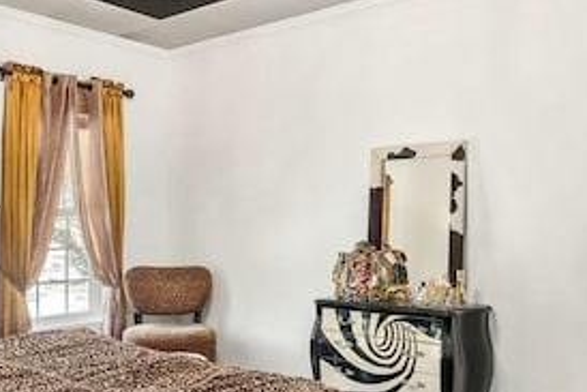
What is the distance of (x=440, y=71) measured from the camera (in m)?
4.06

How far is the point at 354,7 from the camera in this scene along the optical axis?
4417 mm

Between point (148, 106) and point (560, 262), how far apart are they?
3295mm

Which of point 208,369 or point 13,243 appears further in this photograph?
point 13,243

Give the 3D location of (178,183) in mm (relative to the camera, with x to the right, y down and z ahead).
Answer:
(-969, -103, 5450)

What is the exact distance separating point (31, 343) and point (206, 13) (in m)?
2.68

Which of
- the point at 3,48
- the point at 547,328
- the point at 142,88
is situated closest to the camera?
the point at 547,328

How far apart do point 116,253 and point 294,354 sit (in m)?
1.51

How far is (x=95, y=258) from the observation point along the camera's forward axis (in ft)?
15.5

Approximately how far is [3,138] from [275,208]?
1.93 metres

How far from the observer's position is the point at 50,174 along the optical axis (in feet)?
14.6

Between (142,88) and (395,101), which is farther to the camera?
(142,88)

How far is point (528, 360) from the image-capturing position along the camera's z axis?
12.0 feet

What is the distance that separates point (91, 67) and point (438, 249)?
2.86 metres

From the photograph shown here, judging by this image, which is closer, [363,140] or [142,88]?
[363,140]

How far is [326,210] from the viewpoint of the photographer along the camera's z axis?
4.51 meters

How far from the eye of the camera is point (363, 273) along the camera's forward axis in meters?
3.95

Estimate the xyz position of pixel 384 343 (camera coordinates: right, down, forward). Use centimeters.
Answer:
(51, 84, 372)

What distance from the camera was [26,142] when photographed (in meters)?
4.31

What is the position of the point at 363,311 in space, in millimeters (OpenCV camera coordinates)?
(394, 672, 3809)

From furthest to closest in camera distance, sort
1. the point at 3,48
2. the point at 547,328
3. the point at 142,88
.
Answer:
the point at 142,88, the point at 3,48, the point at 547,328

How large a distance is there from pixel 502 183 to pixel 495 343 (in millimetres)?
912

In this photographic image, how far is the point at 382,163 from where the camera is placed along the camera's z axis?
4218 mm
